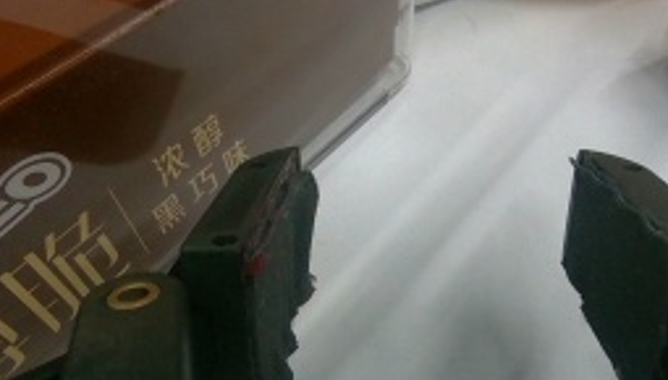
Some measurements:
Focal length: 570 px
**Question:** Determine whether the surface at x=467, y=342 is located at a distance greater than 0.065 meters from the camera.
1) No
2) Yes
**Answer:** 2

**Question:** Give the 3D distance separating the surface at x=606, y=284 and the surface at x=263, y=347.
1) 0.051 meters
2) 0.013 meters
3) 0.026 meters
**Answer:** 1

**Question:** Please report the distance between the lens and the surface at x=163, y=53.
1) 0.058 meters
2) 0.096 meters
**Answer:** 2

**Question:** What's the depth to the surface at x=263, y=347?
1) 0.072 meters
2) 0.150 meters
3) 0.035 meters
**Answer:** 1

**Question:** Pick the nearer of the surface at x=606, y=284 and the surface at x=244, y=19.
1) the surface at x=606, y=284
2) the surface at x=244, y=19
**Answer:** 1

**Question:** How far from the camera would you say the surface at x=624, y=305 is?
1) 0.078 meters
2) 0.142 meters
**Answer:** 1

